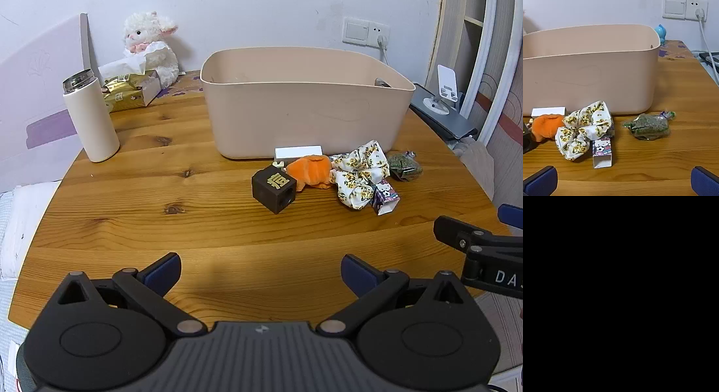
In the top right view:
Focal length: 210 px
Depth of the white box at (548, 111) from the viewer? 31.7 cm
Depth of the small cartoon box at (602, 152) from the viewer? 24.9 cm
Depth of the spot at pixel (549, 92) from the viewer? 31.5 cm
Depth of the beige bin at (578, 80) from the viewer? 30.2 cm
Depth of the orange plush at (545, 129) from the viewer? 28.7 cm
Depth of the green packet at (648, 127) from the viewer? 28.5 cm
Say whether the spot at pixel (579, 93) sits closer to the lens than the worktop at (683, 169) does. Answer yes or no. no
